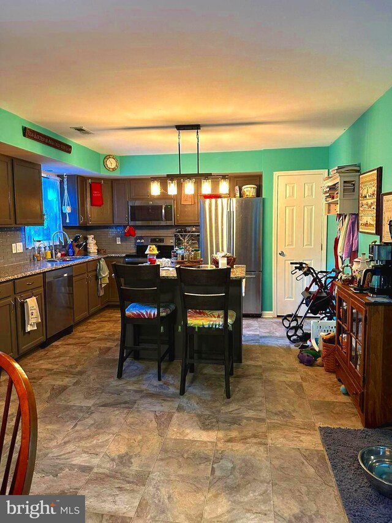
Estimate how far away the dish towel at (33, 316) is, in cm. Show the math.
Endpoints: (31, 297), (33, 330)
True size ≈ 34.8 cm
Size in the image = √((33 - 31)² + (330 - 297)²) = 33 px
Focal length ≈ 360 px
Depth = focal length × true size / size in the image = 360 × 34.8 / 33 = 379.6 cm
